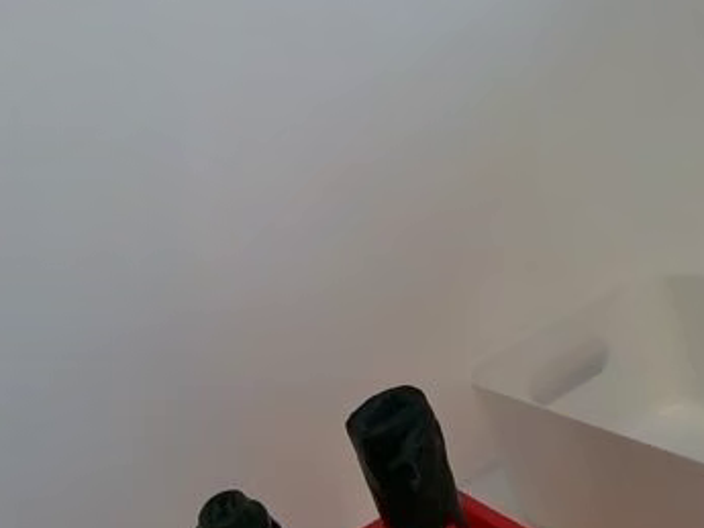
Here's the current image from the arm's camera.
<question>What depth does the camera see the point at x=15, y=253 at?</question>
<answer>45.5 centimetres, roughly.</answer>
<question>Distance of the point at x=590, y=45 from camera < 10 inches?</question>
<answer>no</answer>
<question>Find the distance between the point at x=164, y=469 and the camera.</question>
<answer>50.3 centimetres from the camera.</answer>
